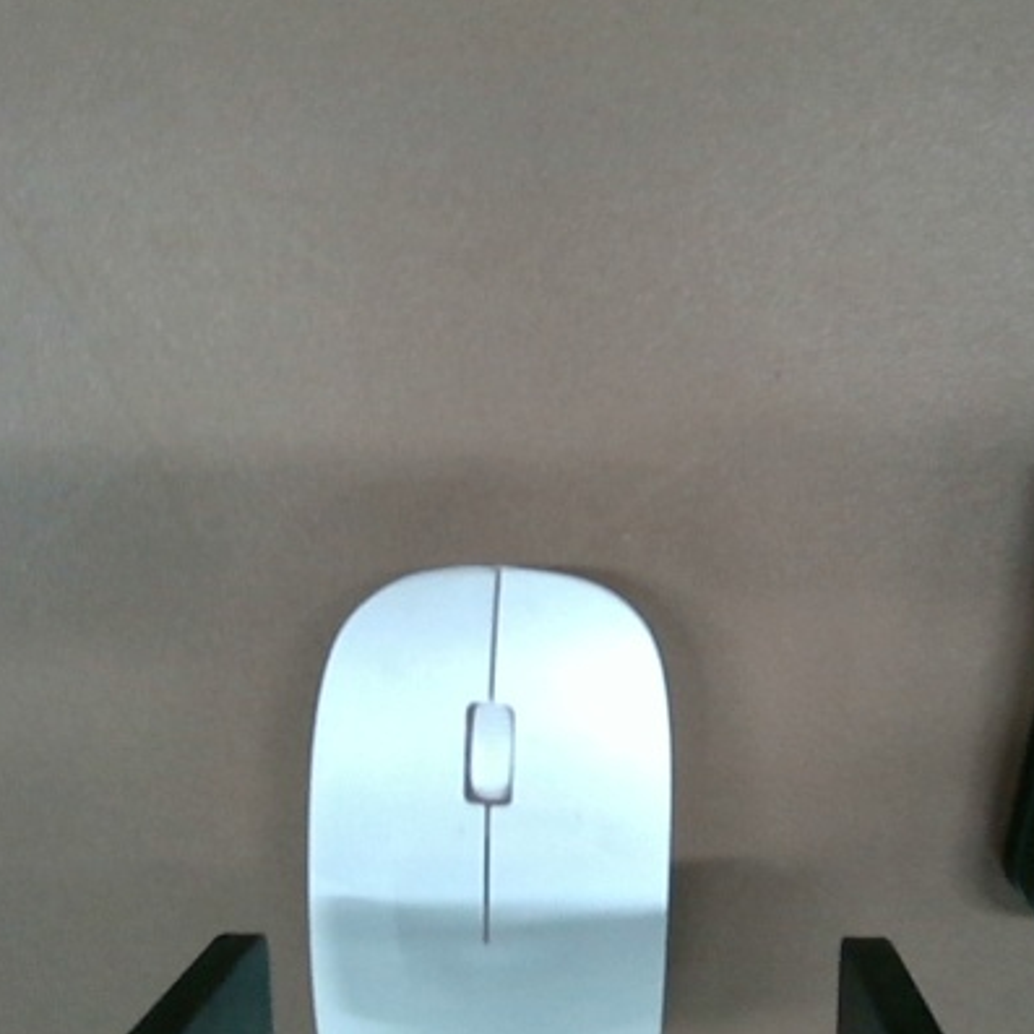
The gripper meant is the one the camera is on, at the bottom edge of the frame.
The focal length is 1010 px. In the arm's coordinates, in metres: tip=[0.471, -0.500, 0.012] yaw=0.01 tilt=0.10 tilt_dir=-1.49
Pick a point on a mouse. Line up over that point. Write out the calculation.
Mouse: pixel (490, 769)
Going straight down, the gripper lands at: (554, 999)
Error right in the image ≈ -0.008 m
Error up in the image ≈ 0.042 m
Image right, in the arm's axes = (cos(yaw), sin(yaw)) = (cos(0.01), sin(0.01)) = (1.000, 0.010)
Image up, in the arm's axes = (-sin(yaw), cos(yaw)) = (-0.010, 1.000)
Move = error right × image right + error up × image up = -0.008 × (1.000, 0.010) + 0.042 × (-0.010, 1.000) = (-0.008, 0.042) m
Target = tip + move = (0.471, -0.500) + (-0.008, 0.042) = (0.463, -0.458) m
Length of the move = √((-0.008)² + 0.042²) = 0.043 m
Lined up to begin with (within 0.02 m)? 0.043 ≥ 0.02, so no
